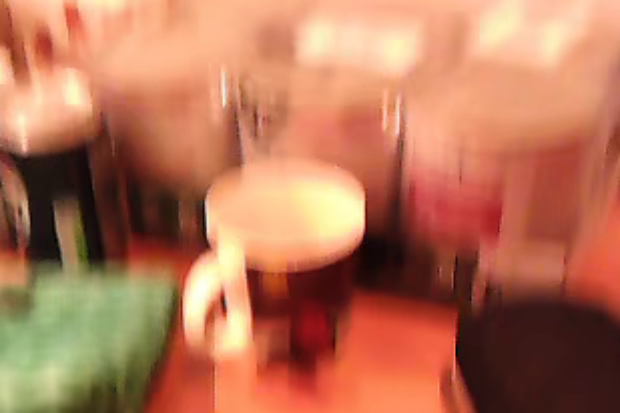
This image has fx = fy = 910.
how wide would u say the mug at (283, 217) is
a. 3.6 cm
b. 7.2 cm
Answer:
b
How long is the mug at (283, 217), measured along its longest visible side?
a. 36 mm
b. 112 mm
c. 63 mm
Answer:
b
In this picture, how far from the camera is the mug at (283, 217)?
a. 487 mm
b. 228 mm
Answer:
a
